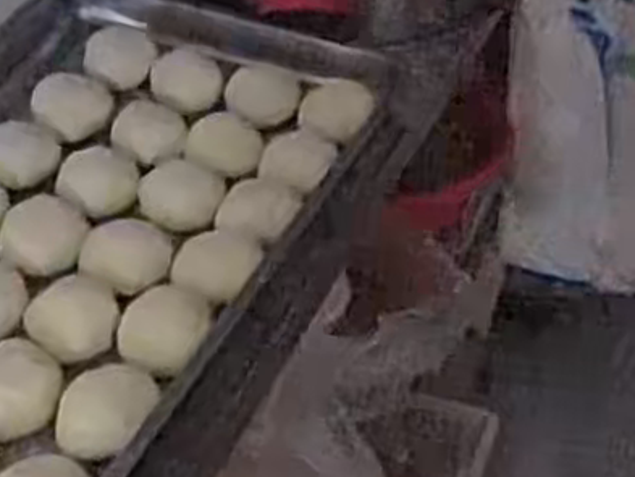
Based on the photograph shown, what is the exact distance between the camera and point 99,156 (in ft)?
3.331

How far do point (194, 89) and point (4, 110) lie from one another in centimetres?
18.8

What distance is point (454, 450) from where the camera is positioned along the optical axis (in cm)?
151.1

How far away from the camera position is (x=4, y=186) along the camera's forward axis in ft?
3.299

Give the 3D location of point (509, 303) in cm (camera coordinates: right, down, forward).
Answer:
(26.9, 8.9, 167.3)

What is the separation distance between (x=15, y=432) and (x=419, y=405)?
78.3cm

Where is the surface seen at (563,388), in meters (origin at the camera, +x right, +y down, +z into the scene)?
(0.345, 0.209, 1.693)

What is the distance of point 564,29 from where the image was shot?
1.677 meters

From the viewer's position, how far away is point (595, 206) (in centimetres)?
186.5

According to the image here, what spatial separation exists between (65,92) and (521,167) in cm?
91.0

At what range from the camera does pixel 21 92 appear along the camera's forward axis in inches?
44.31

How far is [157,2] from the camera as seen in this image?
3.980 feet

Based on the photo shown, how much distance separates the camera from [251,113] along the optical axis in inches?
43.59

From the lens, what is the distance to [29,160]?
103.0 centimetres

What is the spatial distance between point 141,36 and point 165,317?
410mm

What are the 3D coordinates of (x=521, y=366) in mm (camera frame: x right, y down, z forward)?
(285, 177, 1687)
